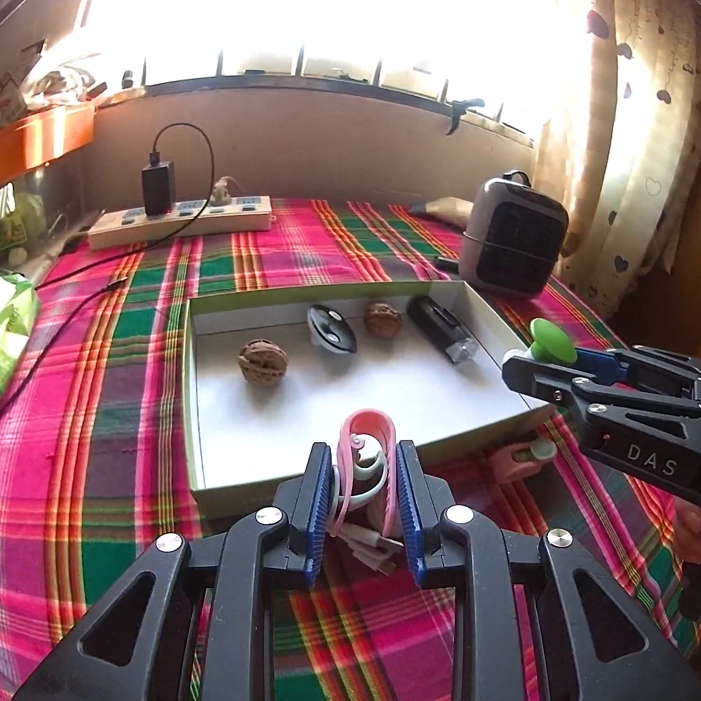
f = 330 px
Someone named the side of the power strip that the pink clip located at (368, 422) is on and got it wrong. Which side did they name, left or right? Left
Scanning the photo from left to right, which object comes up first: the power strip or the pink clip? The power strip
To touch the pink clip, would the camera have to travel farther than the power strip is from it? No
